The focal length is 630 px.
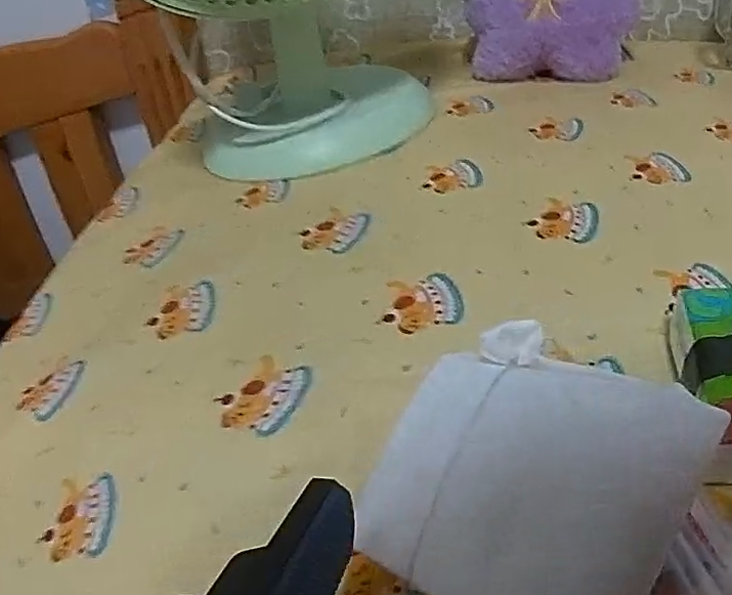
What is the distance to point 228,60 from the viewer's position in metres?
0.603

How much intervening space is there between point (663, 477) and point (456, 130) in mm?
327

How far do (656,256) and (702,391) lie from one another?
10.5 centimetres

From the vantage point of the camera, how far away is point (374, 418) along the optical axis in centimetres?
22.0

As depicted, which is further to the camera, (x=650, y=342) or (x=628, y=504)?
(x=650, y=342)

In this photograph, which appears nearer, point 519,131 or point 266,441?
point 266,441

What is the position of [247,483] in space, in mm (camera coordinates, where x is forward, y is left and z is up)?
(209, 43, -62)

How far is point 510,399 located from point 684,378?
8.0cm

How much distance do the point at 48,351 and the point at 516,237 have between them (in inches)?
9.63

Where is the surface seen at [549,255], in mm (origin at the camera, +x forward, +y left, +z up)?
(276, -82, 19)

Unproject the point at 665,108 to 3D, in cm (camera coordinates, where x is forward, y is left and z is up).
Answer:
(39.1, -20.2, 13.6)

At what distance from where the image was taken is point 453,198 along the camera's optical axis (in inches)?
13.14

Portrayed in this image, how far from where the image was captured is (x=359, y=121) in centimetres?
40.7

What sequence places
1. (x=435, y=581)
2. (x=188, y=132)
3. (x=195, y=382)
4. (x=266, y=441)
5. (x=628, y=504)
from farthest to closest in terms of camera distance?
1. (x=188, y=132)
2. (x=195, y=382)
3. (x=266, y=441)
4. (x=435, y=581)
5. (x=628, y=504)

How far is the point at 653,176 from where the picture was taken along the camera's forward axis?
12.48 inches

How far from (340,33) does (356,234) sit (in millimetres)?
335

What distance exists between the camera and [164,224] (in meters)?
0.380

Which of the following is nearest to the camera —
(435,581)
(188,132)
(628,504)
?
(628,504)

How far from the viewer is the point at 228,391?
0.248 metres

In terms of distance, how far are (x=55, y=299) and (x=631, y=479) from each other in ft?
1.068

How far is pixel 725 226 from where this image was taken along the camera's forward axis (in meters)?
0.268

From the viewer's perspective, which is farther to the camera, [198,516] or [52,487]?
[52,487]

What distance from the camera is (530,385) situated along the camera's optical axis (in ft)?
0.501
